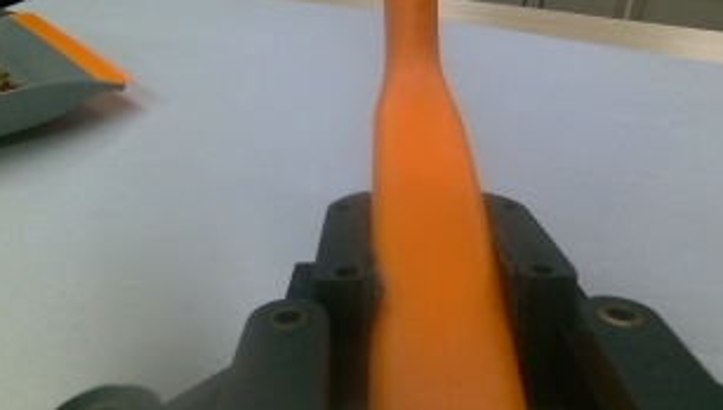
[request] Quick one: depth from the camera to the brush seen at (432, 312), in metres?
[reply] It's about 0.08 metres away.
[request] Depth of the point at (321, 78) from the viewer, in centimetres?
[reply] Around 33 centimetres.
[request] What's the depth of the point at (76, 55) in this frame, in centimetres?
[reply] Estimated at 33 centimetres.
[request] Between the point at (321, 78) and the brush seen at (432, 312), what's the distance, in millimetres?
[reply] Approximately 268 millimetres.
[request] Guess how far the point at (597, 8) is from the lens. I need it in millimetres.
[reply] It's 1289 millimetres away.
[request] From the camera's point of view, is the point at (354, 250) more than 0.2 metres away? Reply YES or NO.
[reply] NO
